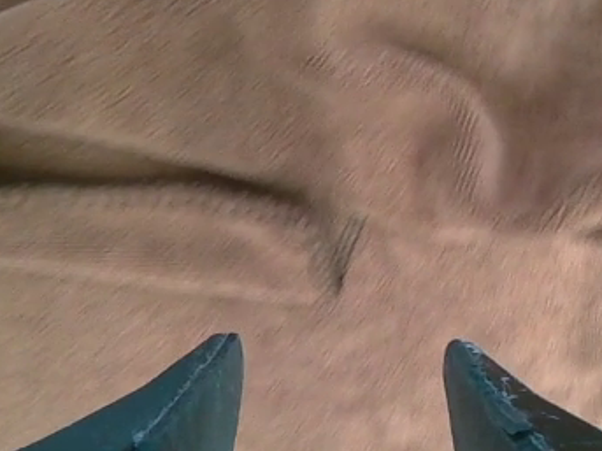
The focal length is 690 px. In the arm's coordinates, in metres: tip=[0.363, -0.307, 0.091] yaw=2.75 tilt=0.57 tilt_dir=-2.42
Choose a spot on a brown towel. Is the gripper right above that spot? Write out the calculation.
Brown towel: at (311, 99)
Going straight down, the gripper lands at: (283, 254)
Offset right in the image ≈ 0.007 m
Offset up in the image ≈ 0.048 m
Image right, in the arm's axes = (cos(yaw), sin(yaw)) = (cos(2.75), sin(2.75)) = (-0.924, 0.382)
Image up, in the arm's axes = (-sin(yaw), cos(yaw)) = (-0.382, -0.924)
Move = offset right × image right + offset up × image up = 0.007 × (-0.924, 0.382) + 0.048 × (-0.382, -0.924) = (-0.025, -0.042) m
New position = tip + move = (0.363, -0.307) + (-0.025, -0.042) = (0.338, -0.349) m
Distance to move = √((-0.025)² + (-0.042)²) = 0.049 m
Lined up (within 0.02 m)? 0.049 ≥ 0.02, so no
